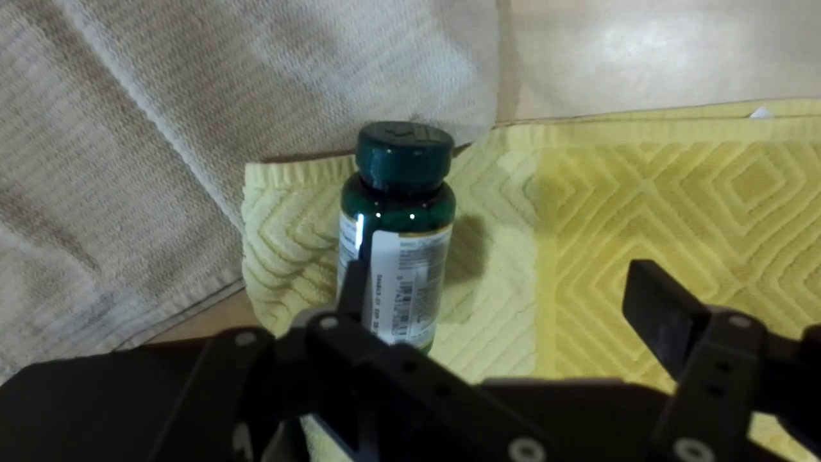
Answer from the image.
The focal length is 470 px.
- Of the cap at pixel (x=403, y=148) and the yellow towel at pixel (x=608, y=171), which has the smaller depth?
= cap
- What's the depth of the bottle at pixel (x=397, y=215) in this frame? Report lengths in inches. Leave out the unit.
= 8.1
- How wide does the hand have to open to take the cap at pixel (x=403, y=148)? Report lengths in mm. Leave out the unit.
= 42
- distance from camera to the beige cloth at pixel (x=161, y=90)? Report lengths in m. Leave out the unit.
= 0.227
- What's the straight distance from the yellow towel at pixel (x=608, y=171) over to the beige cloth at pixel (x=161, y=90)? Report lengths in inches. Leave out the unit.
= 9.0
